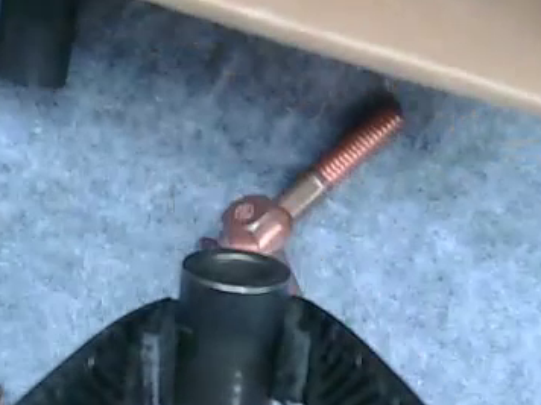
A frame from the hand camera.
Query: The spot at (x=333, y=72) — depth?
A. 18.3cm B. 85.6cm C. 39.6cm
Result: A. 18.3cm
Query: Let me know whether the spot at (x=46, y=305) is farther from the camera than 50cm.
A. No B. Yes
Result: A. No
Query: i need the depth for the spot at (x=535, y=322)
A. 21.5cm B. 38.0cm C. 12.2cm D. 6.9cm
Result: A. 21.5cm
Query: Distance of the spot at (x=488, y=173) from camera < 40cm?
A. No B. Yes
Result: B. Yes
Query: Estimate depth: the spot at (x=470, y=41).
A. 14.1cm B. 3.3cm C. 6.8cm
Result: A. 14.1cm
